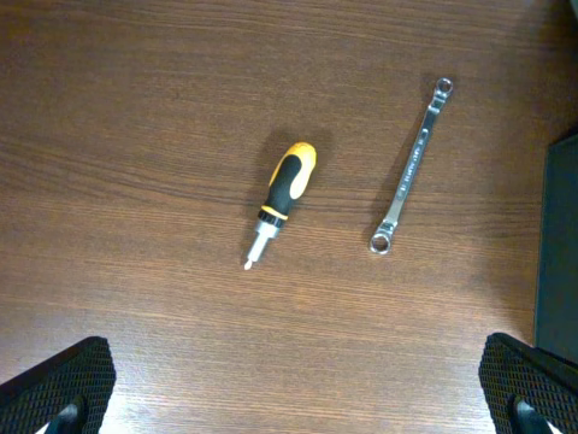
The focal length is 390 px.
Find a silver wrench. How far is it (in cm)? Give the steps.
Position in the image: (379, 245)
Opposite edges: (377, 252), (445, 79)
Size in pixels = sqrt((445 - 377)**2 + (252 - 79)**2) = 186 px
Physical size ~ 16.6 cm
Depth = focal length * physical size / size in pixels = 390 * 16.6 / 186 = 34.8 cm
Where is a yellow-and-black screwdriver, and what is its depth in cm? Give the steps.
Position in the image: (294, 168)
Opposite edges: (245, 267), (307, 143)
Size in pixels = sqrt((307 - 245)**2 + (267 - 143)**2) = 139 px
Physical size ~ 11.9 cm
Depth = focal length * physical size / size in pixels = 390 * 11.9 / 139 = 33.4 cm
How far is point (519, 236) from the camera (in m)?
0.347
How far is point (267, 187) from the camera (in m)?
0.355
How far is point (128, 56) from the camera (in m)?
0.366
